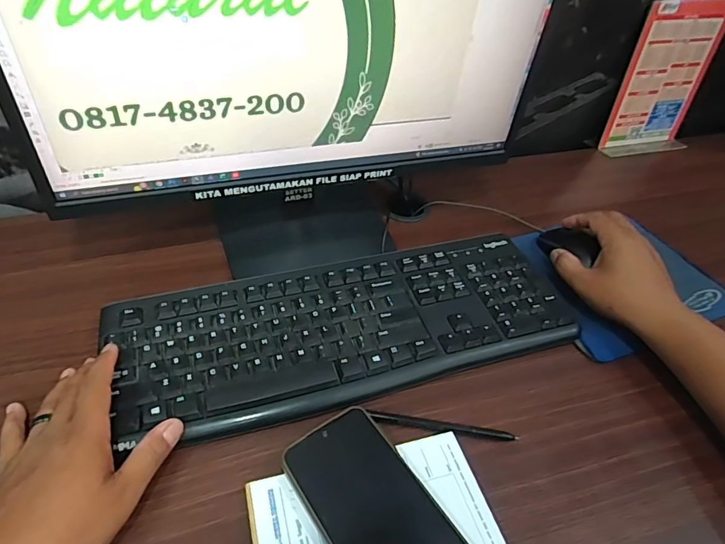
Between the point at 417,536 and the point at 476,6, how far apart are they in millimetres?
440

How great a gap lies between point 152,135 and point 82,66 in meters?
0.07

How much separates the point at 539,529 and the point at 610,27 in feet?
2.08

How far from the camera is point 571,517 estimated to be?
36.2 centimetres

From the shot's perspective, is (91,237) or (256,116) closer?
(256,116)

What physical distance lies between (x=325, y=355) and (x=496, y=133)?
32.3 centimetres

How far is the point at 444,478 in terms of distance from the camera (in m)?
0.36

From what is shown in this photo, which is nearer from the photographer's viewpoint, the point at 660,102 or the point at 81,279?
the point at 81,279

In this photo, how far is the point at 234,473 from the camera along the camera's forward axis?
0.35 metres

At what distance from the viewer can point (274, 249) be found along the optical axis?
1.700 feet

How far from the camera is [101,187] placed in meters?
0.41

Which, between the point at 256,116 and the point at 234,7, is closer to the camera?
the point at 234,7

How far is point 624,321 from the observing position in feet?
1.51

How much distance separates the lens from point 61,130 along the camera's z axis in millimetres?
364

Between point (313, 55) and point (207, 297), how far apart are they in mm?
245

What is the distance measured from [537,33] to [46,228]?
1.892ft

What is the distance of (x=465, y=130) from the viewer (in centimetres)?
51.4

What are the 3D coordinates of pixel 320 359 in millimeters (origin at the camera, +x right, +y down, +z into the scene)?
(-38, 76, 406)

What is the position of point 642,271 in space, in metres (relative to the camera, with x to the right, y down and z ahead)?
(0.258, -0.002, 0.447)

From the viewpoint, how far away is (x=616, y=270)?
452 mm

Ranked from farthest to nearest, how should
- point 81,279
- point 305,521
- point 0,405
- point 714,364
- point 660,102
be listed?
1. point 660,102
2. point 81,279
3. point 714,364
4. point 0,405
5. point 305,521

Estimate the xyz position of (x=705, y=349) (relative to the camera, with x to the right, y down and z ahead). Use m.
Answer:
(0.290, 0.065, 0.417)

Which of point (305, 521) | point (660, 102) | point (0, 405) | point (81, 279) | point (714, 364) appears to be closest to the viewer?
point (305, 521)
